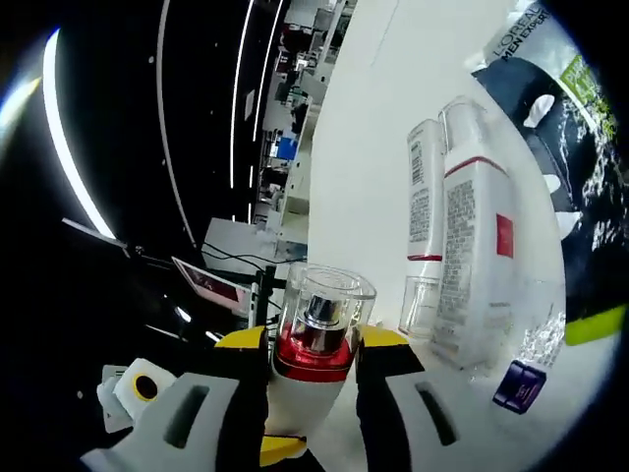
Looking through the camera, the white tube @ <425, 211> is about 9.4 cm away.
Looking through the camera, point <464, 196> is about 6.6 cm away.
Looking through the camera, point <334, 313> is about 8.0 cm away.
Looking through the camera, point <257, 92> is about 474.9 cm away.
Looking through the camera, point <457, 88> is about 9.0 cm away.
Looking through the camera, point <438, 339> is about 7.0 cm away.
